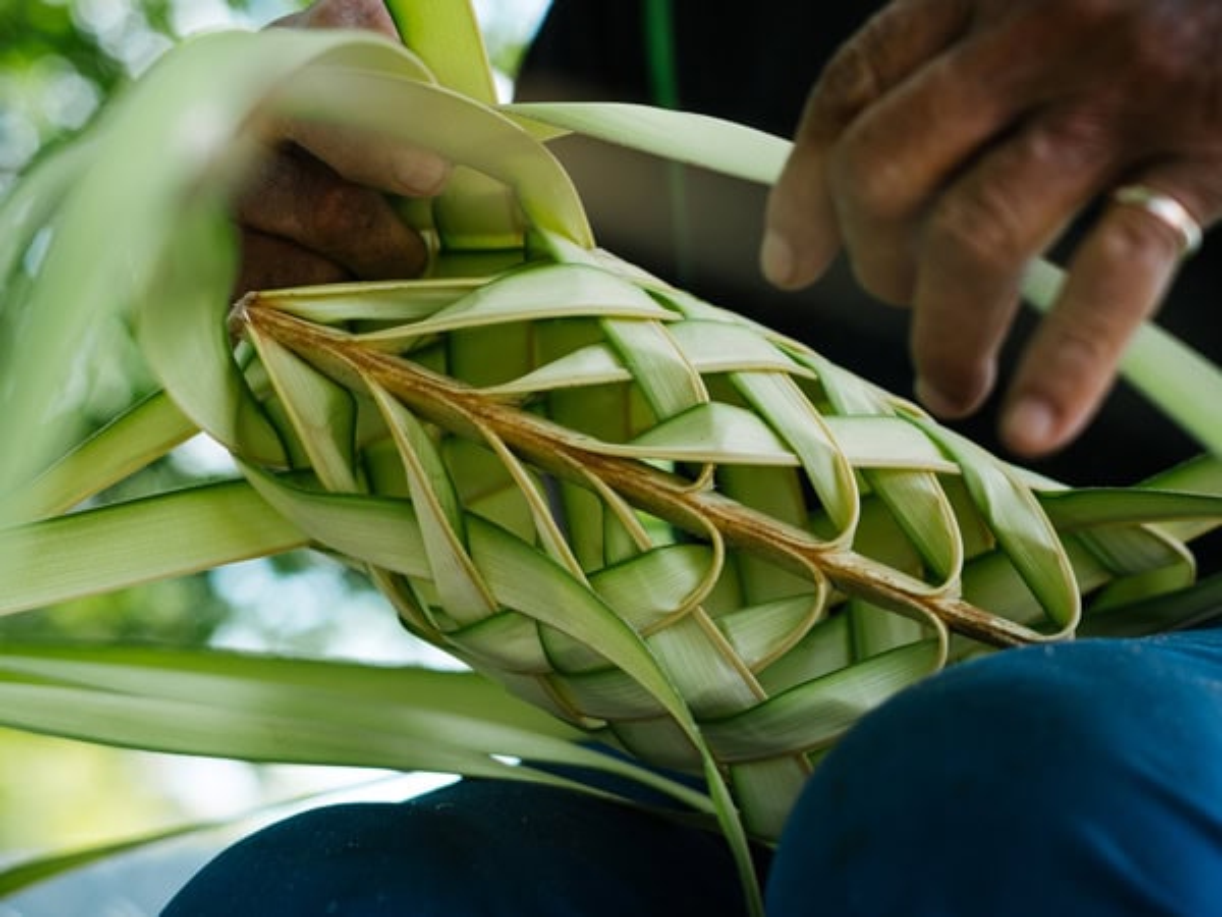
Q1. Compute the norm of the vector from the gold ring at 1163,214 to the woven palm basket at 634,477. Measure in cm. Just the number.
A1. 15.6

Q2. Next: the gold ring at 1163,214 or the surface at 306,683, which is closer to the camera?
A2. gold ring at 1163,214

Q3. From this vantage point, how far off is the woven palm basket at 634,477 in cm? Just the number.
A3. 53.8

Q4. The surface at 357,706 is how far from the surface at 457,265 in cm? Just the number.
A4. 13.2

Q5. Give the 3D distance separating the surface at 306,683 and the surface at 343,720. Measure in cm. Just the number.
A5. 2.5

